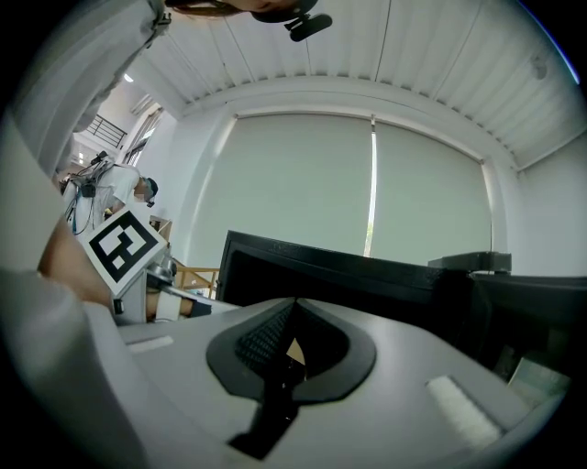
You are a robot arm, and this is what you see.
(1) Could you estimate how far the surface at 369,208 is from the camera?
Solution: 1.08 meters
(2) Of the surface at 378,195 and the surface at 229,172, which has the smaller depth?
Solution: the surface at 378,195
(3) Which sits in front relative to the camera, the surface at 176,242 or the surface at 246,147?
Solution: the surface at 176,242
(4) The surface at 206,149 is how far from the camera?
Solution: 1.32 meters
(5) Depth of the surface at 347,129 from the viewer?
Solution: 1.22 meters
